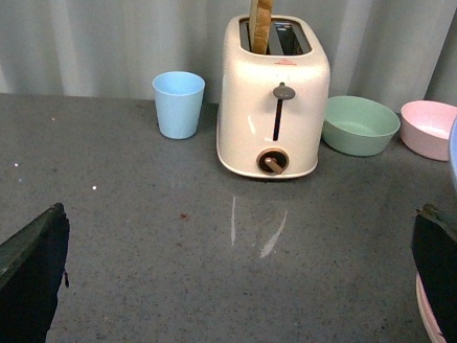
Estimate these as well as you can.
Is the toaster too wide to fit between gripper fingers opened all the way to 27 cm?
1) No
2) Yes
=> 1
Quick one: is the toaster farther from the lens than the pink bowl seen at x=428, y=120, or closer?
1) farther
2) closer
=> 2
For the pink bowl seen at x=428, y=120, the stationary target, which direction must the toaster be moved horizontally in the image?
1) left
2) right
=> 2
